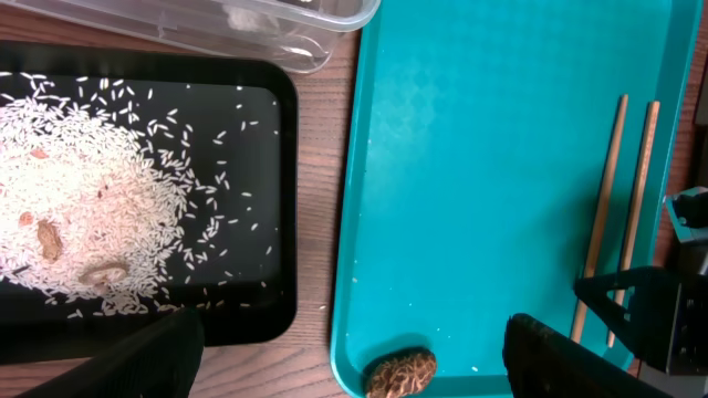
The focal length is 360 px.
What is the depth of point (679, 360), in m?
0.235
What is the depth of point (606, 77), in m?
0.324
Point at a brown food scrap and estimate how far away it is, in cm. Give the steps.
Position in the image: (48, 232)
Edges: (44, 220), (55, 260)
Size in pixels = √((55 - 44)² + (260 - 220)²) = 41 px
Physical size ≈ 2.7 cm
Depth = focal length × physical size / size in pixels = 360 × 2.7 / 41 = 23.7 cm
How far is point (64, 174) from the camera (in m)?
0.234
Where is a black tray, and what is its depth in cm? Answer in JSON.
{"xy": [197, 81], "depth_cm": 24.6}
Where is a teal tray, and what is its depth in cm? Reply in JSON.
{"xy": [495, 79], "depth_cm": 30.0}
